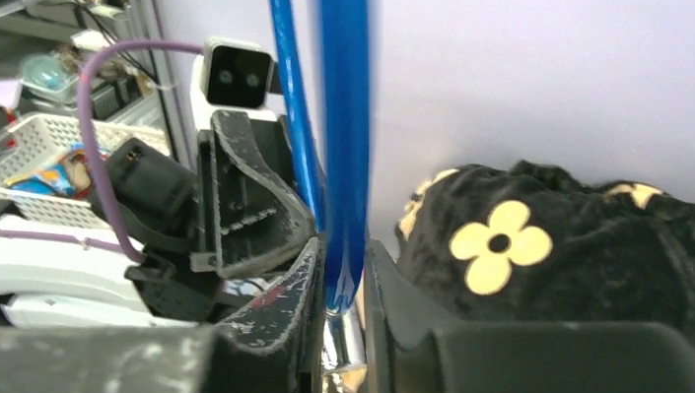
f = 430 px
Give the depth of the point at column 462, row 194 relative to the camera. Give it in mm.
That's 515 mm.

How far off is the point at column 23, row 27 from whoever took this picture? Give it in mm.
Maybe 2640 mm.

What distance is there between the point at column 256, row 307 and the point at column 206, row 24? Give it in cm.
It's about 59.0 cm.

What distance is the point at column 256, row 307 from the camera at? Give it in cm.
That's 8.8 cm.

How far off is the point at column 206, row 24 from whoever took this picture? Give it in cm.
The depth is 58.8 cm.

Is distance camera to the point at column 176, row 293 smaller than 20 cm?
no

